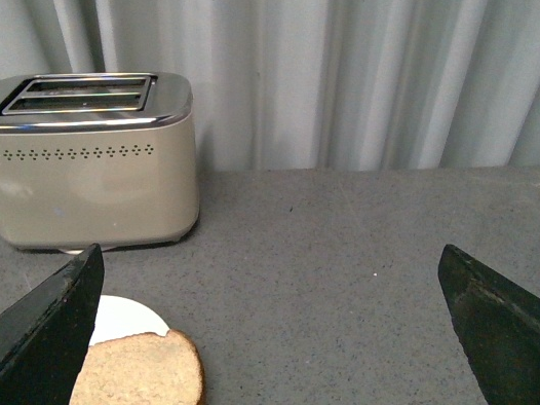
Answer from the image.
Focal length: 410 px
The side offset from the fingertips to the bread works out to 7.9 cm left.
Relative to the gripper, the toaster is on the left.
